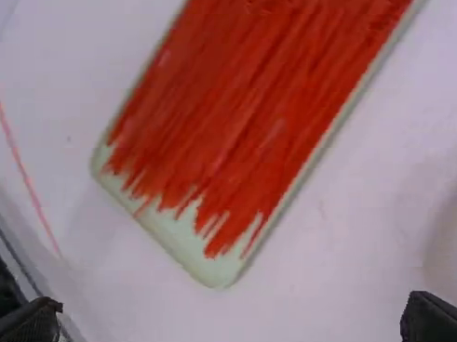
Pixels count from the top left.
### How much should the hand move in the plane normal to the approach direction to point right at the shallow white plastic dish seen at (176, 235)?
left 6.1 cm and down 15.4 cm

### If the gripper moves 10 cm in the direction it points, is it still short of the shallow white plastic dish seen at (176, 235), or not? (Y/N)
Y

